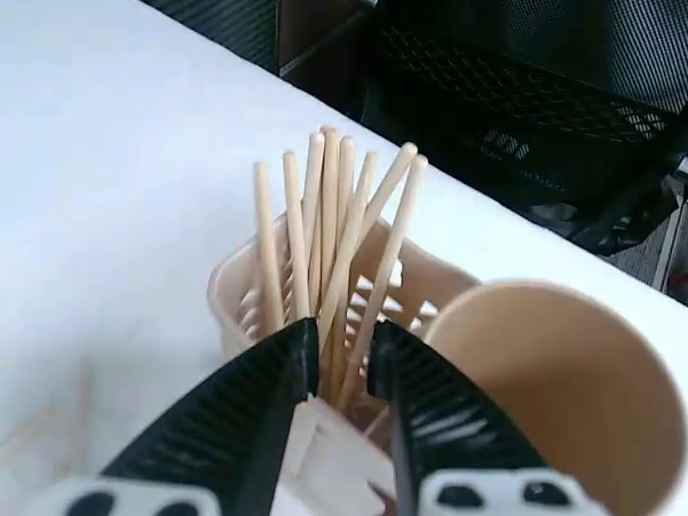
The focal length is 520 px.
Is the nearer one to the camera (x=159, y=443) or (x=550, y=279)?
(x=159, y=443)

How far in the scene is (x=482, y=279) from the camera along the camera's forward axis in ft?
1.30

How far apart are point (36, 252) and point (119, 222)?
2.22 inches

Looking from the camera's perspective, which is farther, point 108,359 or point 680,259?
point 680,259

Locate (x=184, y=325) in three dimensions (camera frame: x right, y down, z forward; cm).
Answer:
(-10.4, 4.4, 33.9)

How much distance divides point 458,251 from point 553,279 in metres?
0.08

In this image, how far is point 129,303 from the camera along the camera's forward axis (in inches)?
13.47

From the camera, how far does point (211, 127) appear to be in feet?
1.44

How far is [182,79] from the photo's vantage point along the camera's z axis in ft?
1.53

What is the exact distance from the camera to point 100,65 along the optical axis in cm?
45.9

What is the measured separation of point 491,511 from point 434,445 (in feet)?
0.05

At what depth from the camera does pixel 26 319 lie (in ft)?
1.07

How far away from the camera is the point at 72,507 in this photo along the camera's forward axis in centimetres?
7.2

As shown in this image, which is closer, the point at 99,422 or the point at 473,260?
the point at 99,422

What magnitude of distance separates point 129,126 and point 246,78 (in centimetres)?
11.6

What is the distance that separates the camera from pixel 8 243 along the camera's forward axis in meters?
0.35

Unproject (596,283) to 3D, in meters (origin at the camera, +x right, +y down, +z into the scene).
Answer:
(0.198, 0.020, 0.411)
